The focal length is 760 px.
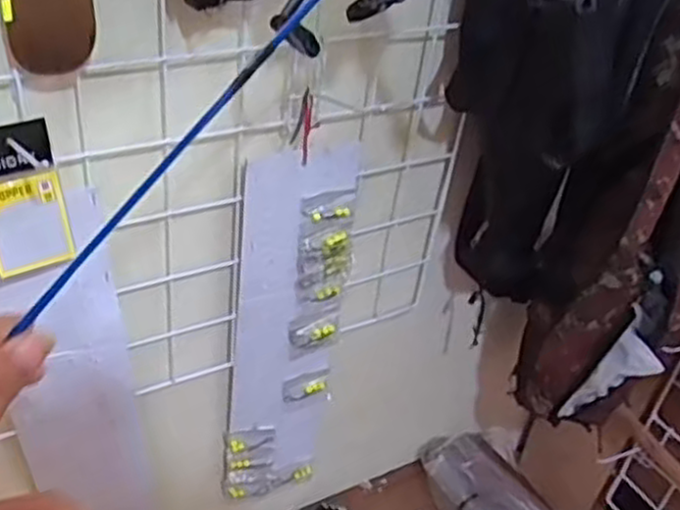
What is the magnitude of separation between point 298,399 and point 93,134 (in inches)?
13.74

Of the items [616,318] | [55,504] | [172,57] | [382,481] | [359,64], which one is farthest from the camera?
[382,481]

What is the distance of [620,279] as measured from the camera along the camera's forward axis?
25.72 inches

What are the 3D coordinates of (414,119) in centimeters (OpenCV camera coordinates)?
(6.2, -11.4, 65.9)

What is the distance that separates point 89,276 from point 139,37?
0.167m

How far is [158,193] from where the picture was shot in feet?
1.822

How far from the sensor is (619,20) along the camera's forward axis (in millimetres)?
517

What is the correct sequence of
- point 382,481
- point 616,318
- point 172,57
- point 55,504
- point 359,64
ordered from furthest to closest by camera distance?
point 382,481
point 616,318
point 359,64
point 172,57
point 55,504

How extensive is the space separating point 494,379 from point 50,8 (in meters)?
0.824

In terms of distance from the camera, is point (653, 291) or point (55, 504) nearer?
point (55, 504)

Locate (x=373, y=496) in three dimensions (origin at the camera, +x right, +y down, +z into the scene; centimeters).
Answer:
(4.1, 29.8, 91.6)

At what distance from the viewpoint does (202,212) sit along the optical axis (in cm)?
58.6

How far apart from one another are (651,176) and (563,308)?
157mm

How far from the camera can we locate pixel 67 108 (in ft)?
1.593

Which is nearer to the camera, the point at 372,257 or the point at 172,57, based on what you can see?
the point at 172,57

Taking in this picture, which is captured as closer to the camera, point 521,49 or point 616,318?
point 521,49

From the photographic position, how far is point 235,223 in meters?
0.605

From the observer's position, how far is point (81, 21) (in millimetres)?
443

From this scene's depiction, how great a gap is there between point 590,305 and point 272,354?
285 millimetres

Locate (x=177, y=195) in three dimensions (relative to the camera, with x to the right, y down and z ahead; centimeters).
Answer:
(-12.2, -4.4, 56.2)

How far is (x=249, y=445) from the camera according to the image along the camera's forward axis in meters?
0.750

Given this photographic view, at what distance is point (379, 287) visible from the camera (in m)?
0.756

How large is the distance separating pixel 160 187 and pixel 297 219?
0.117 metres
